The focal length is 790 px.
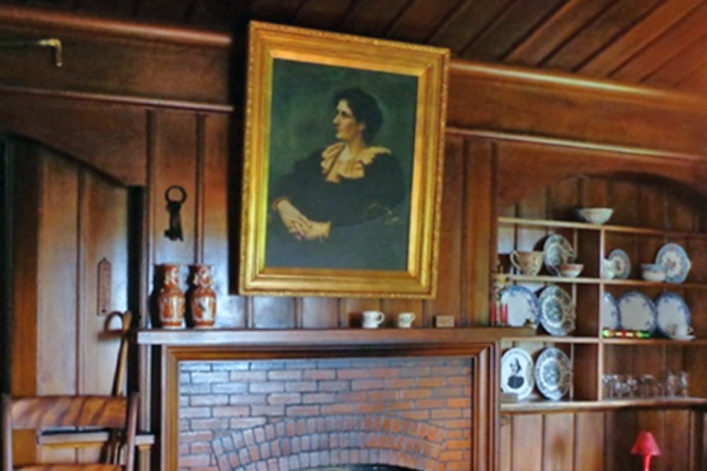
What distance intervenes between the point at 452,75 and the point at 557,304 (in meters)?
1.52

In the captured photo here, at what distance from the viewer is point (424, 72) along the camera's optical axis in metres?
3.52

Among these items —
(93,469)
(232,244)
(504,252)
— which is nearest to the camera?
(93,469)

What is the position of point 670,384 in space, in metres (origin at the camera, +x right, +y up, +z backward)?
(1.86, -0.88, -4.77)

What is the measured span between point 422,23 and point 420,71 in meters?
0.20

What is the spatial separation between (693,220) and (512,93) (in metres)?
1.73

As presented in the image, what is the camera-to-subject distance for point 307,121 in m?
3.32

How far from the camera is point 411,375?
3667 millimetres

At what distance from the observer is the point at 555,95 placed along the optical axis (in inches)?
158

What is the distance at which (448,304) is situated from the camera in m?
3.77

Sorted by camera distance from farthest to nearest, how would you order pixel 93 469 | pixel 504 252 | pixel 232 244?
pixel 504 252 → pixel 232 244 → pixel 93 469

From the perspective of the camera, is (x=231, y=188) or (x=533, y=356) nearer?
(x=231, y=188)

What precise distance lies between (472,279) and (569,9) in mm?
1277

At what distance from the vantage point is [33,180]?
10.0 ft

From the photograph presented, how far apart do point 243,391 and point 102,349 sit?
1.99 feet

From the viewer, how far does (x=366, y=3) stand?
129 inches

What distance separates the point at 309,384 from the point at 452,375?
0.74 m

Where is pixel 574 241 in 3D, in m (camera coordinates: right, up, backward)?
(1.26, -0.04, -4.63)

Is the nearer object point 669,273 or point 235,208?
point 235,208

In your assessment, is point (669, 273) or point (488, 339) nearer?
point (488, 339)

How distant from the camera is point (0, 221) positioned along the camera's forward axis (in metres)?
3.18

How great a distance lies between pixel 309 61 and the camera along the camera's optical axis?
328 centimetres

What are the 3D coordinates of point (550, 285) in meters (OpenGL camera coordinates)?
(1.10, -0.28, -4.51)
